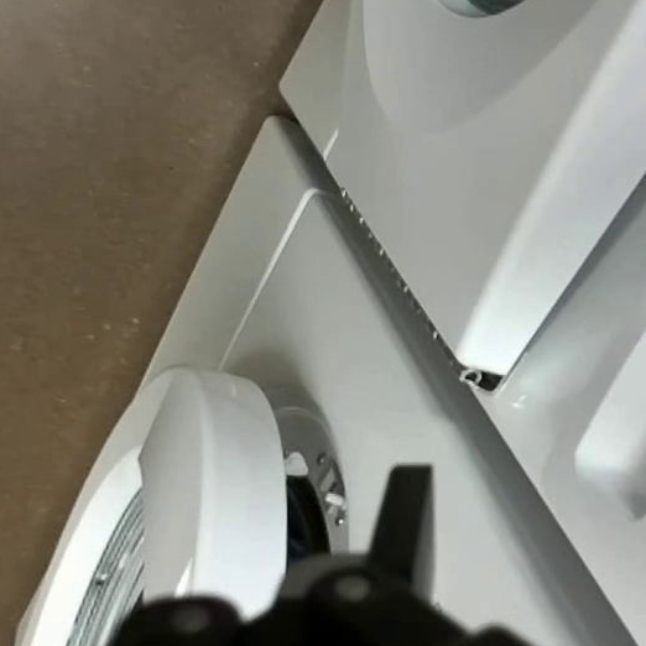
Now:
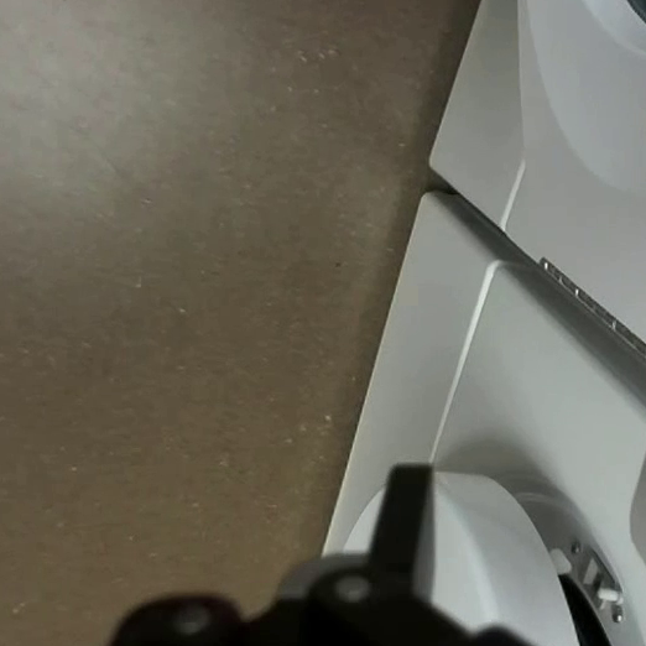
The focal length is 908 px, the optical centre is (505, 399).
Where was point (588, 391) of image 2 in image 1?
[359, 318]
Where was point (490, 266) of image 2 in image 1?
[306, 193]
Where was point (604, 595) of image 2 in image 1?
[332, 500]
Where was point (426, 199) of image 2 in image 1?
[269, 122]
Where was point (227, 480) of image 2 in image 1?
[16, 365]
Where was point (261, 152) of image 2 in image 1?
[106, 38]
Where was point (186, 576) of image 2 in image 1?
out of view
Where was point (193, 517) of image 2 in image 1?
out of view
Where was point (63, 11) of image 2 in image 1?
out of view
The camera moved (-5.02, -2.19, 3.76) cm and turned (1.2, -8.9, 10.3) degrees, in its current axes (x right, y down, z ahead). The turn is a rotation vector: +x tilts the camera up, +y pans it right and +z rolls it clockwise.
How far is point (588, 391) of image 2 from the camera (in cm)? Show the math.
In image 1: (359, 318)
Lens distortion: small
With the camera's turn undone = (359, 318) rotated by (-1.2, 8.9, -10.3) degrees = (490, 352)
Disparity in x = 490 - 588 = -98 px
Pixels from centre = 490 - 505 = -15 px
Depth = (focal length * move right - pixels from centre * move ahead) / disparity = (908 * (-5.02) - (-15) * 3.76) / (-98) = (-4558.16 - (-56.4)) / (-98) = -4501.76 / (-98) = 45.9 cm
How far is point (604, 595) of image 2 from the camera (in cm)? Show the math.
In image 1: (332, 500)
Lens distortion: small
With the camera's turn undone = (332, 500) rotated by (-1.2, 8.9, -10.3) degrees = (496, 534)
Disparity in x = 496 - 604 = -108 px
Pixels from centre = 496 - 505 = -9 px
Depth = (focal length * move right - pixels from centre * move ahead) / disparity = (908 * (-5.02) - (-9) * 3.76) / (-108) = (-4558.16 - (-33.84)) / (-108) = -4524.32 / (-108) = 41.9 cm
